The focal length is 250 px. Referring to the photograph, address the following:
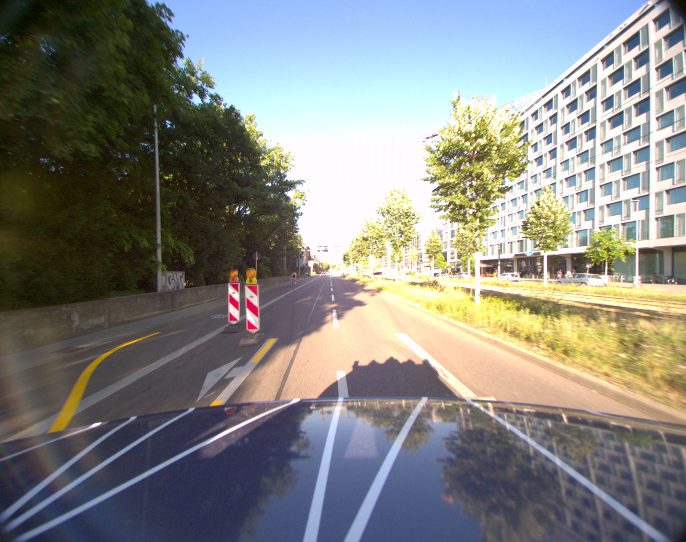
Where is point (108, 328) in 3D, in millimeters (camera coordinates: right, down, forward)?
(-6182, 1513, 6458)

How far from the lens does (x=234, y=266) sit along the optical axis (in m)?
17.1

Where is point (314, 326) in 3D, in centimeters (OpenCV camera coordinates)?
(-88, 168, 747)

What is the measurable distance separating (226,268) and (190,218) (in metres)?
3.68

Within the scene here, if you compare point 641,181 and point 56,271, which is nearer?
point 56,271

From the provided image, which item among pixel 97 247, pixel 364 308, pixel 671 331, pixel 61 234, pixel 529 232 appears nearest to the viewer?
pixel 671 331

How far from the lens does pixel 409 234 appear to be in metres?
17.6

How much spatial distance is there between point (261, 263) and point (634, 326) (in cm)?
2263

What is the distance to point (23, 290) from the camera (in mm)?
6169

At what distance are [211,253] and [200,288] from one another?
6.29 ft

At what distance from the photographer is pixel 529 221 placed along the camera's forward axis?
18.3 metres

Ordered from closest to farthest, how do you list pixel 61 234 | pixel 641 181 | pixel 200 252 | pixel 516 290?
pixel 61 234, pixel 200 252, pixel 516 290, pixel 641 181

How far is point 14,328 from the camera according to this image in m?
4.55

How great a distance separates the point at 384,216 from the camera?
56.6 ft

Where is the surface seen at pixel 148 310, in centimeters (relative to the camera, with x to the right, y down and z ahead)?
(-627, 128, 789)

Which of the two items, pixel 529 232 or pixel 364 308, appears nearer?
pixel 364 308

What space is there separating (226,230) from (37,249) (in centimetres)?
1017

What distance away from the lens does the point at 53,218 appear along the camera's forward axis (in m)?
6.86

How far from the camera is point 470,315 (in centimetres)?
663

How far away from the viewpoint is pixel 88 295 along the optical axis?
7.58 meters

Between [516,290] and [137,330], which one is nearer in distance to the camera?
[137,330]

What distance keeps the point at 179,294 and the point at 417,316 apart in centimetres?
904

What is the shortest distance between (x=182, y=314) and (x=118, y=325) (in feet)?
8.69
